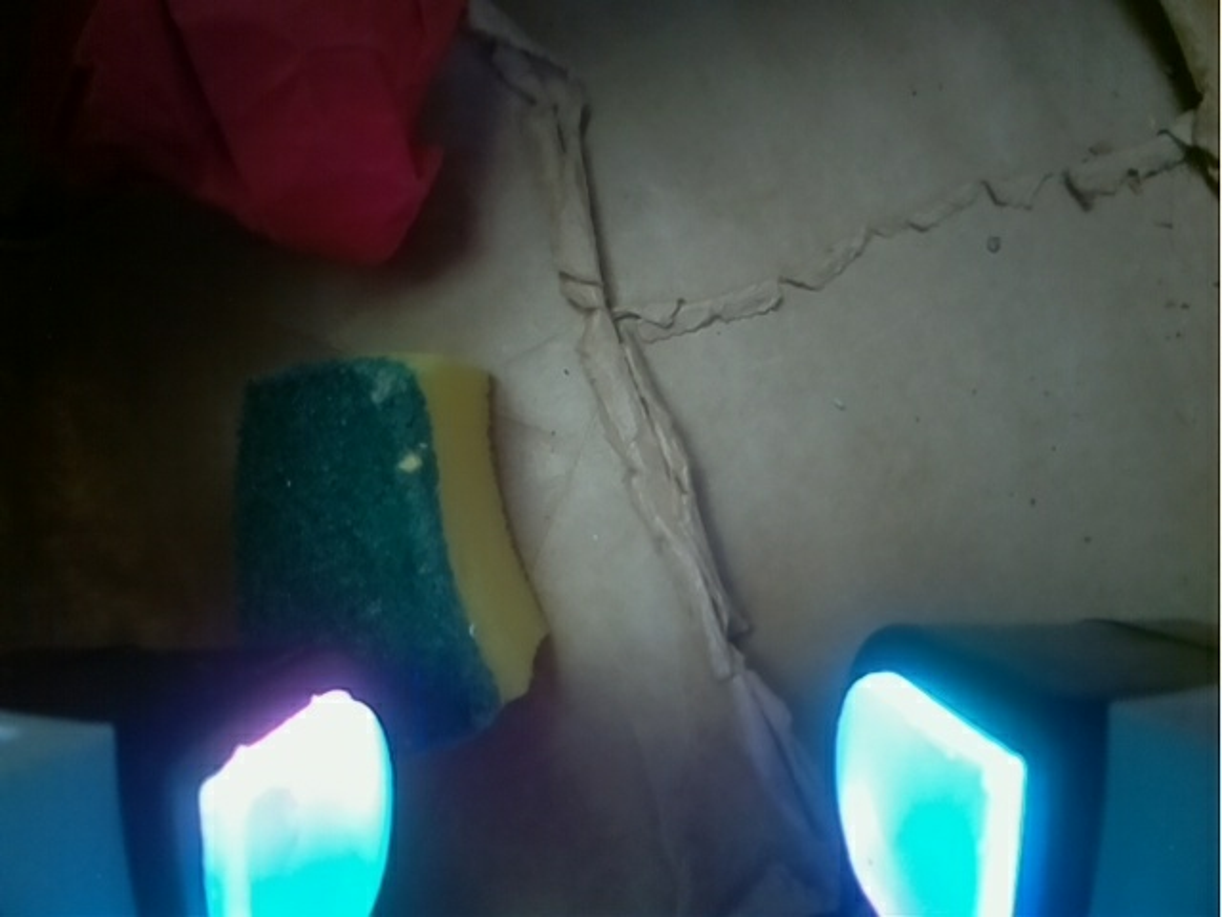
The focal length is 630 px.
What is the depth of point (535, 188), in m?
0.103
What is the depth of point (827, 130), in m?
0.097
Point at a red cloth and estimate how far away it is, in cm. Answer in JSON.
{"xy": [268, 113], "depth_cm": 6.9}
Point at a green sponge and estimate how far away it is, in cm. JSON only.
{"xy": [369, 543], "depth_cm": 7.8}
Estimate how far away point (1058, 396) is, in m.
0.091
